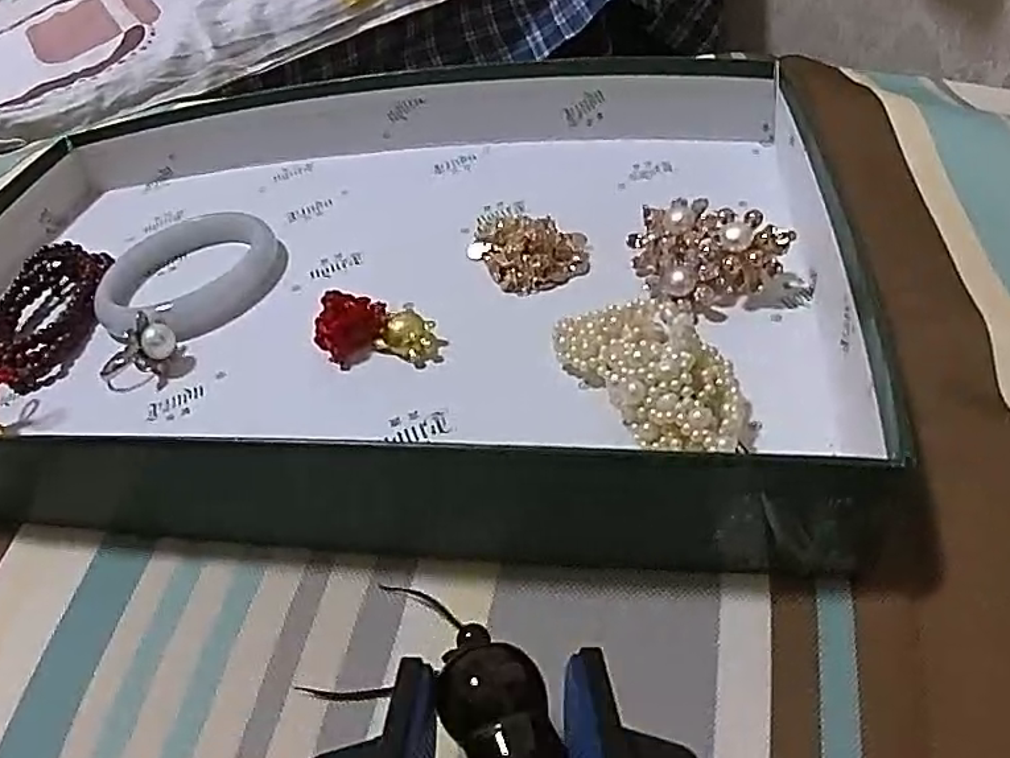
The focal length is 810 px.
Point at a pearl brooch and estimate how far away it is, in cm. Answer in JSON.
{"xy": [676, 394], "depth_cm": 17.7}
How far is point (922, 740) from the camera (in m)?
0.128
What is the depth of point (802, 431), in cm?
18.2
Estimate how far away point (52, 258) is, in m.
0.276
